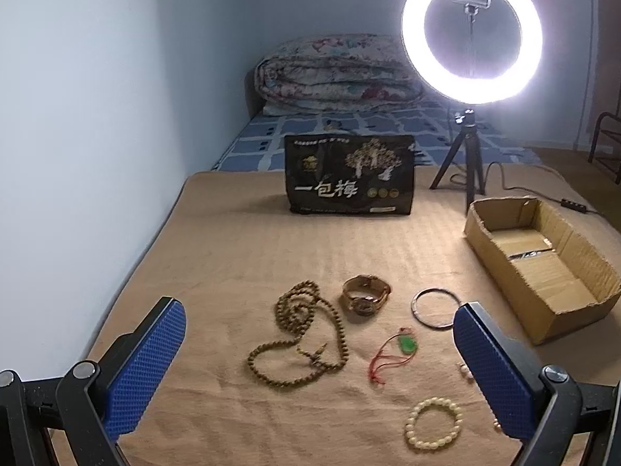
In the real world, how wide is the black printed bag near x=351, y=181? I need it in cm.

14.7 cm

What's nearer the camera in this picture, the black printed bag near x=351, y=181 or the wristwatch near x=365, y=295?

the wristwatch

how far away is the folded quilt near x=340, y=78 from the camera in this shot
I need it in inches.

49.2 in

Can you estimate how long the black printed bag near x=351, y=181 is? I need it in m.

0.236 m

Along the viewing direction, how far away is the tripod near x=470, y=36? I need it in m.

0.467 m

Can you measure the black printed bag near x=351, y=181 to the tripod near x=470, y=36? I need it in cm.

35.1 cm

